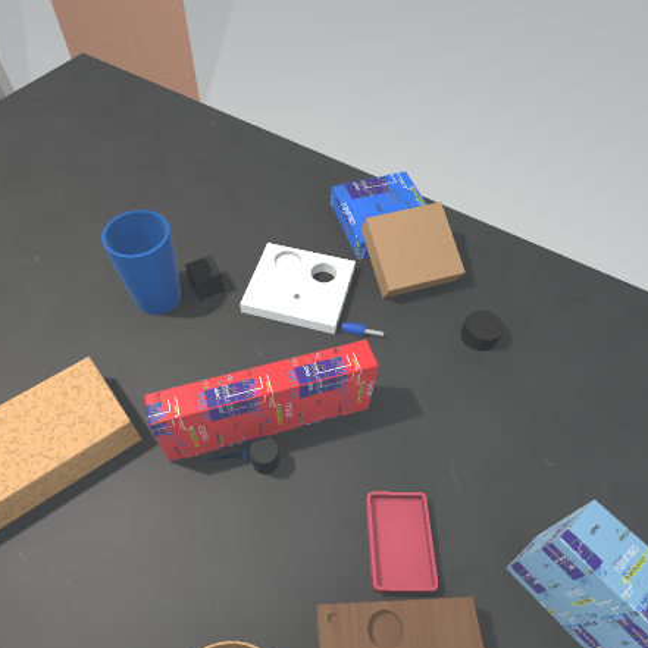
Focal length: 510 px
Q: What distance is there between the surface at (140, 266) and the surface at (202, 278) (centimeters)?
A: 7
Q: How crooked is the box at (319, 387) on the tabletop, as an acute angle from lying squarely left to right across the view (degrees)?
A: 18
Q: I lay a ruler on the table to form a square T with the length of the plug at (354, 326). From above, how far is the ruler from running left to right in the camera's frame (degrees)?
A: 81
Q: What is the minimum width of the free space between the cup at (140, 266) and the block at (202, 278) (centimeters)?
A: 1
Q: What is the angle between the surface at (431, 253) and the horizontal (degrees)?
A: 23
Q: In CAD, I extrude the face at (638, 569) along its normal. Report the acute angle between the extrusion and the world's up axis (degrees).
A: 0
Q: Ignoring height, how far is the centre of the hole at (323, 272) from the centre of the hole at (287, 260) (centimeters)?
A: 4
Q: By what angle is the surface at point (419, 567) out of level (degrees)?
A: 0
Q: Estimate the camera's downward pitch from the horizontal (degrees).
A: 54
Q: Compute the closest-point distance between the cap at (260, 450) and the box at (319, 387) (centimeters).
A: 1
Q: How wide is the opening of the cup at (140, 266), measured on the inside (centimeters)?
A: 5
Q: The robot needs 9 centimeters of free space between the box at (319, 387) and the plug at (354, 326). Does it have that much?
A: no
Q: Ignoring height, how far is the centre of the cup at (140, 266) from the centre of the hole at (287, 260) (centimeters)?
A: 13
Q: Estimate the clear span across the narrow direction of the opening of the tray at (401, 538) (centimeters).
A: 4
